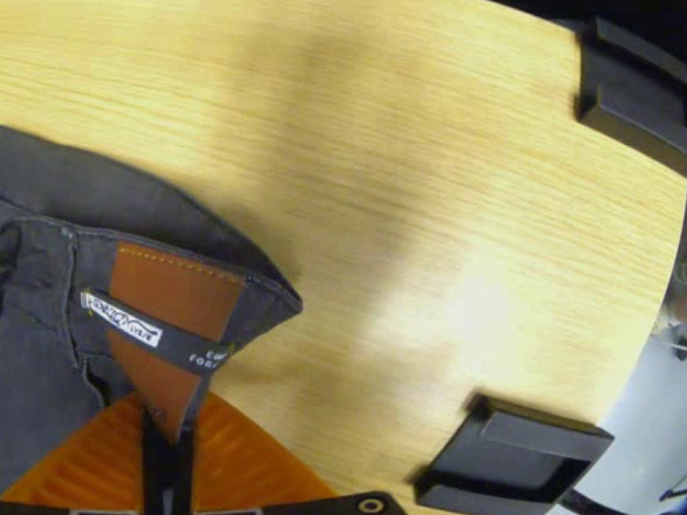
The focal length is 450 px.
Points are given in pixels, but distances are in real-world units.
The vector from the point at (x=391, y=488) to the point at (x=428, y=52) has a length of 0.222m.
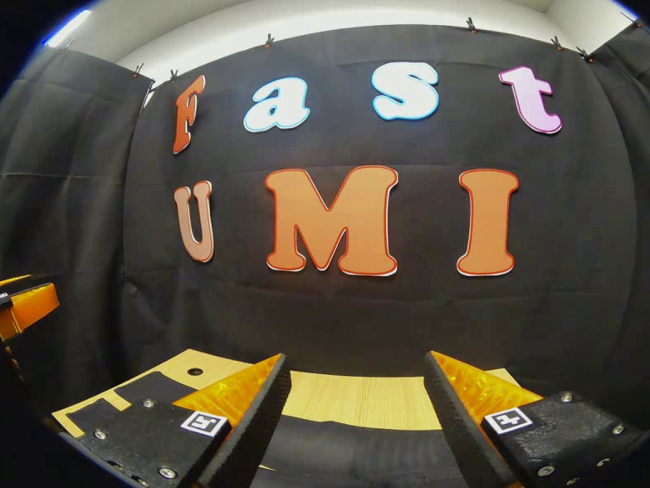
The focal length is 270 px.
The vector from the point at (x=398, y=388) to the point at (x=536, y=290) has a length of 0.523m.
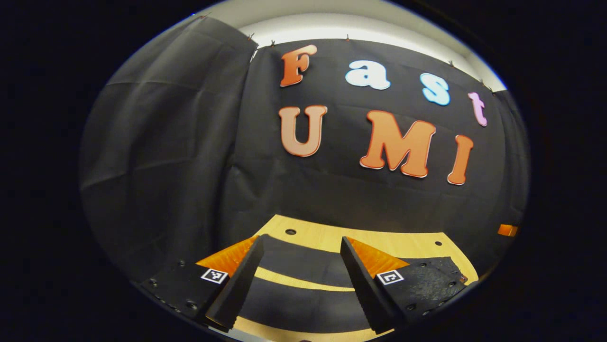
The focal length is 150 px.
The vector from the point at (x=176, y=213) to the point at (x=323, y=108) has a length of 0.836m.
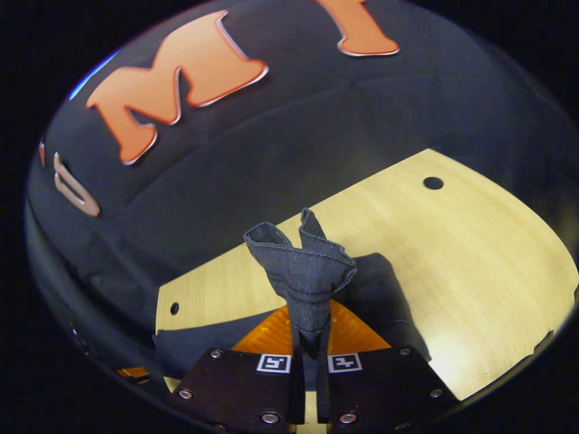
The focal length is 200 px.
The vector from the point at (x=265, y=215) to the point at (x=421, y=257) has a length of 0.359m.
